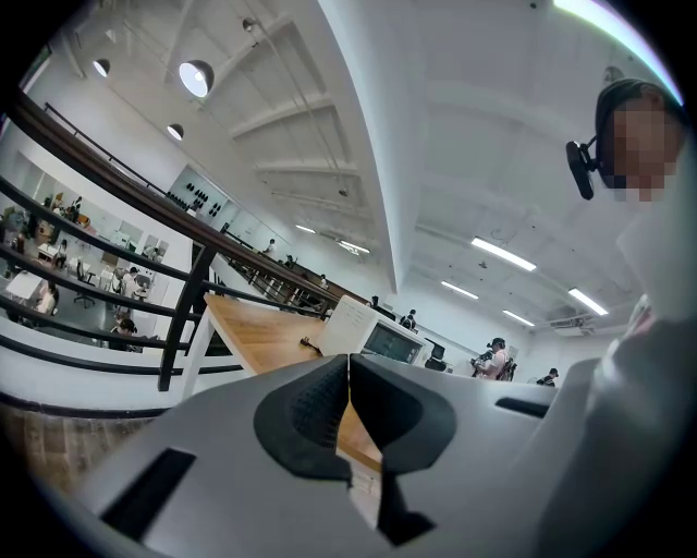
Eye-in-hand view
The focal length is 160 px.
far object point (482,217) vs point (257,275) - point (257,275)
Euclidean distance point (257,275) to point (234,229) - 2.78 metres
closest between point (219,168) and point (234,350) - point (234,350)
which farther point (237,156) or point (295,240) - point (295,240)
point (237,156) to point (219,168) dist - 0.75 metres
